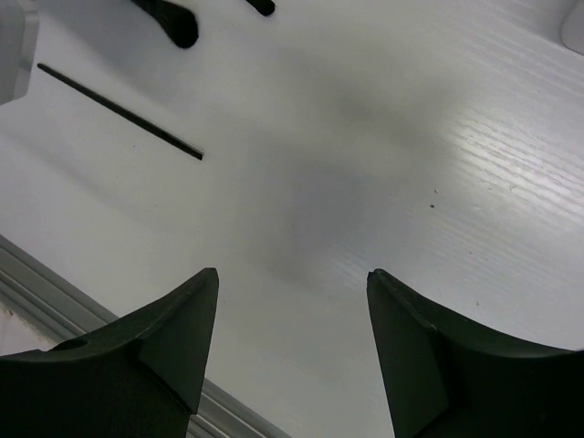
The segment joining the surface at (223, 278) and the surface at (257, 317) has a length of 0.041 m.
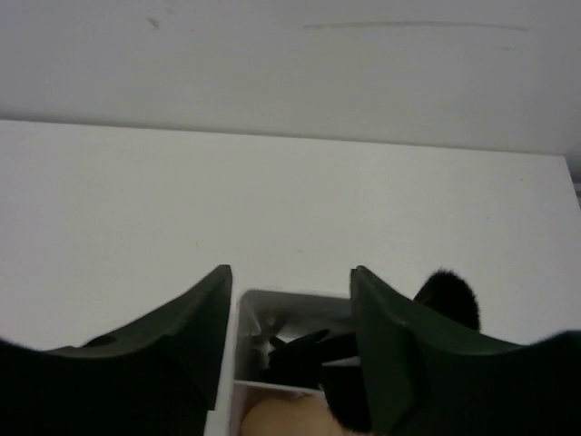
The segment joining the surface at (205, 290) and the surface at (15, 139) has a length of 0.456 m.
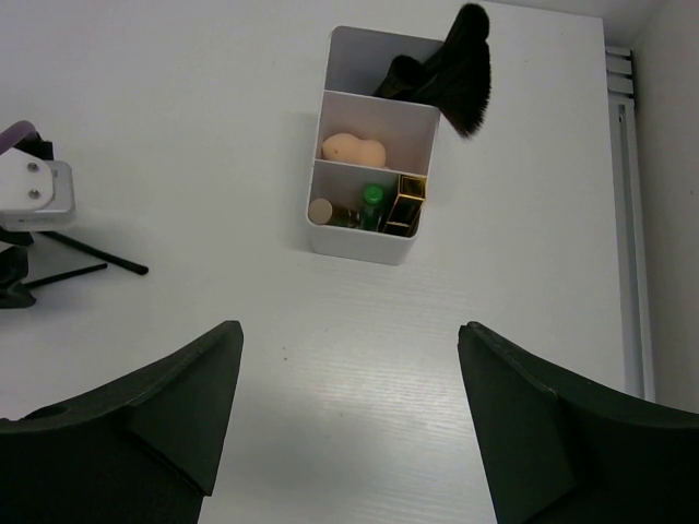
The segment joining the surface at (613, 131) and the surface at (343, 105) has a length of 0.343 m.
